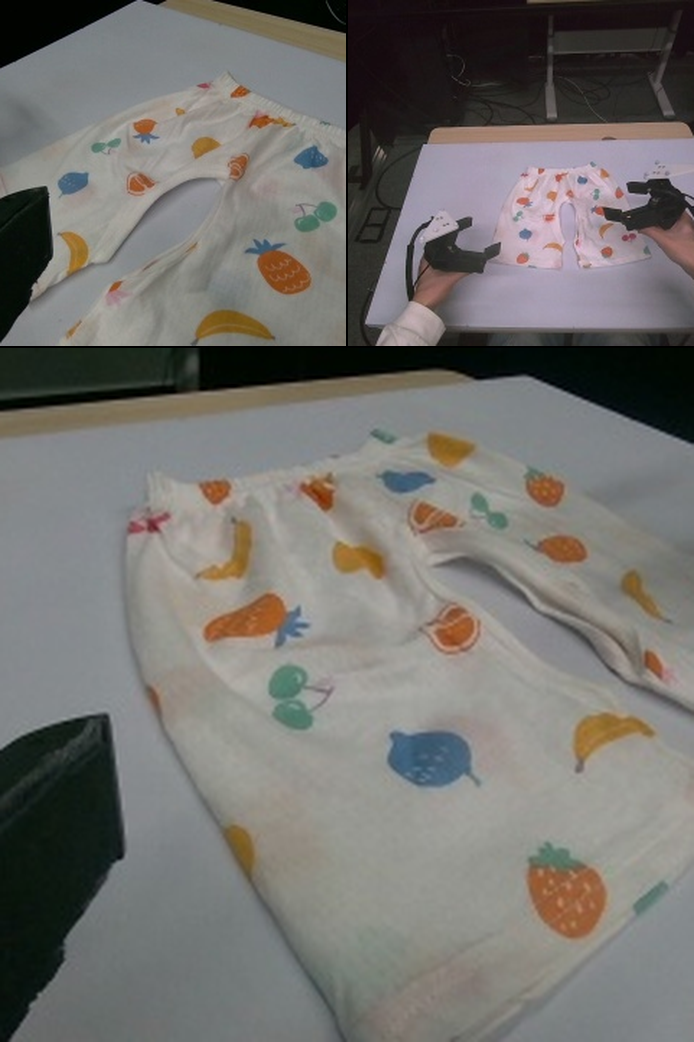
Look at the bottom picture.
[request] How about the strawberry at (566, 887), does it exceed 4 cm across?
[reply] no
